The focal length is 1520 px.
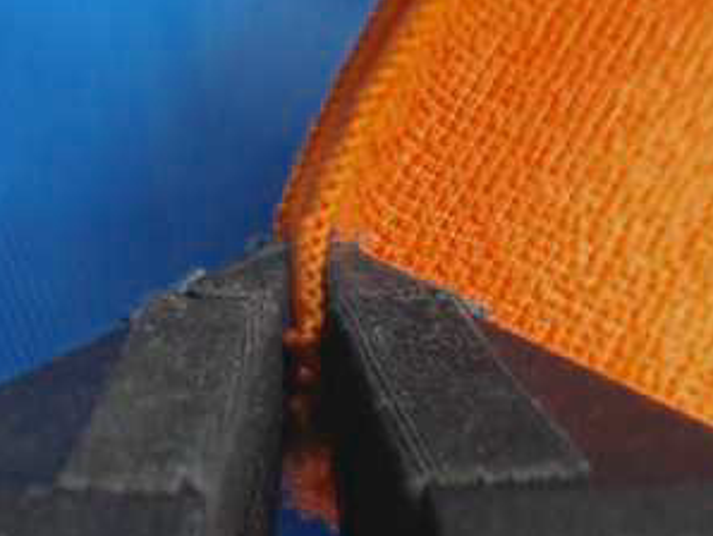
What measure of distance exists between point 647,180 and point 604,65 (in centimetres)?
1.5

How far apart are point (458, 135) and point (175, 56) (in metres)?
0.038

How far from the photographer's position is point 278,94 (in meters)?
0.192

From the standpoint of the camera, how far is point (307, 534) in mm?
189

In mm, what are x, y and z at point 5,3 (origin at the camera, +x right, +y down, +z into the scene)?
(-44, -33, 188)

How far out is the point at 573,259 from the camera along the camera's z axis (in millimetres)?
183

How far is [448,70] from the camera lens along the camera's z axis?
0.595 ft

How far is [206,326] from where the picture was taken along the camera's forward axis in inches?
4.53

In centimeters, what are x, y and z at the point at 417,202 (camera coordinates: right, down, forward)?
(0.7, -0.8, 18.0)

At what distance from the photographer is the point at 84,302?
0.604ft

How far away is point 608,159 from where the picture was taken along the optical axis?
0.604ft

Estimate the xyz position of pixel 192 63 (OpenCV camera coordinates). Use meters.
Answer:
(-0.021, -0.026, 0.191)

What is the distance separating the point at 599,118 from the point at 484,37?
0.055ft

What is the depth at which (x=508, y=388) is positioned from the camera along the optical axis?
0.100m

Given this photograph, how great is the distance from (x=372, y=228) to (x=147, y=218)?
29 millimetres

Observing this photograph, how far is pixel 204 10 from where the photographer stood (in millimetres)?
192
